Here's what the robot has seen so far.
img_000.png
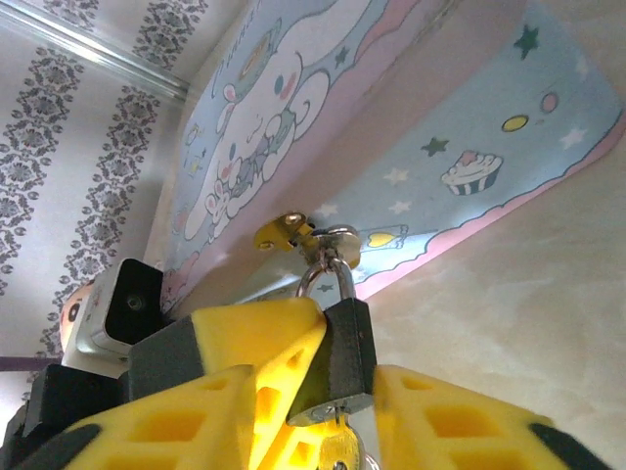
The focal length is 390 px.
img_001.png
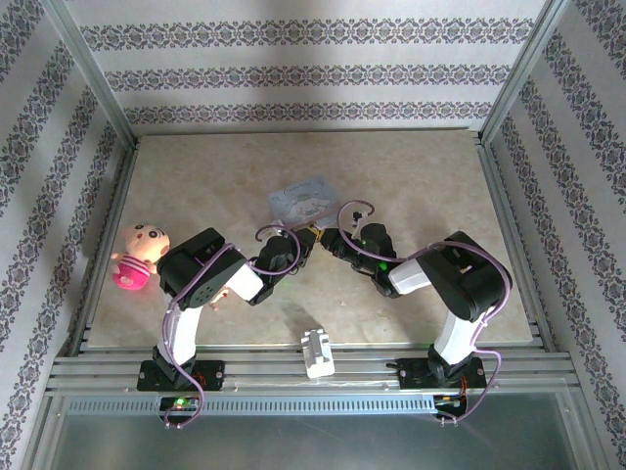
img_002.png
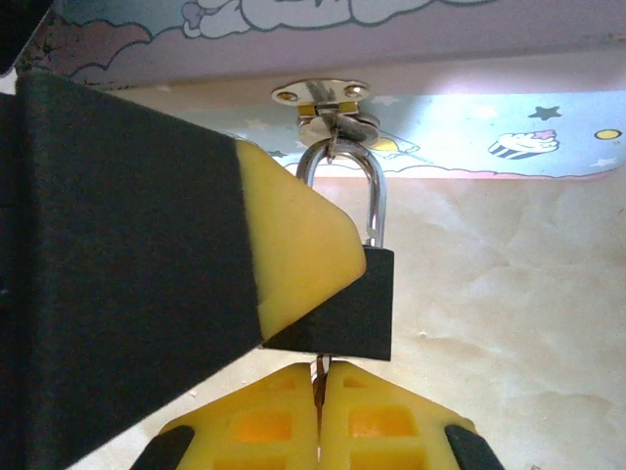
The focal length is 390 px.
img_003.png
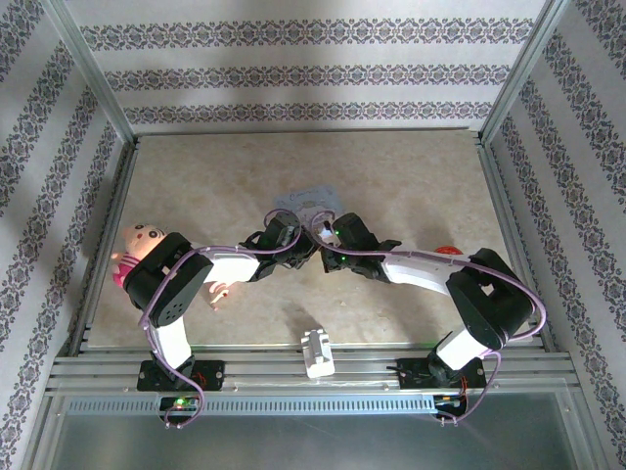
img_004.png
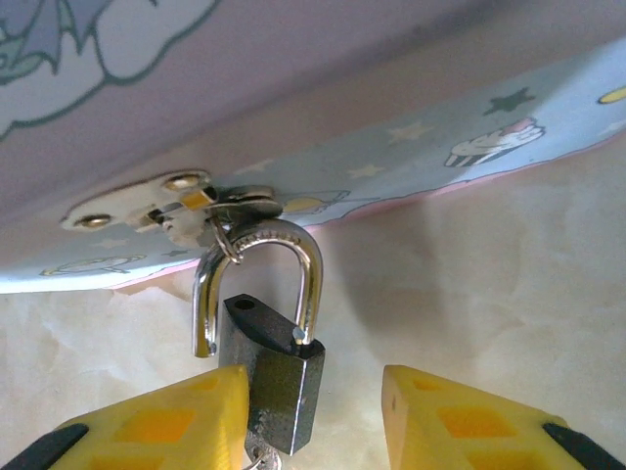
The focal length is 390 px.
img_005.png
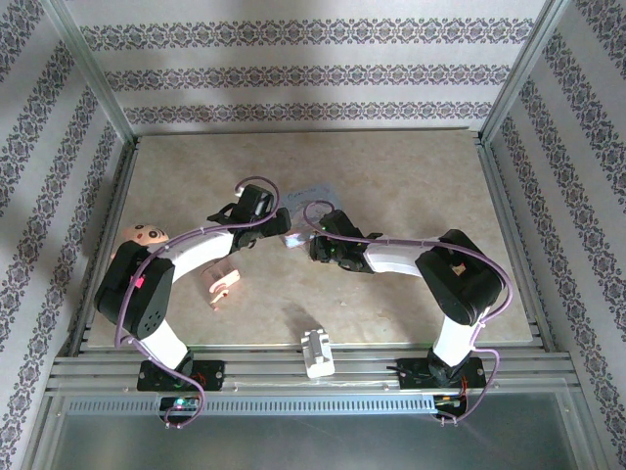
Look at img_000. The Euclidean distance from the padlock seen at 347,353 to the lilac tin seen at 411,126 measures 60mm.
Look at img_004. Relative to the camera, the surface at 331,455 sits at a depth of 104mm.
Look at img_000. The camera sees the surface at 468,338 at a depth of 129mm.
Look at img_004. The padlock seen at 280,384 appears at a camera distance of 88mm.
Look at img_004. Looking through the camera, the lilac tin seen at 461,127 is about 56mm away.
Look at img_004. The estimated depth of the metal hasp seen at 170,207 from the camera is 57mm.
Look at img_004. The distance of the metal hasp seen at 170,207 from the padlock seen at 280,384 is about 50mm.
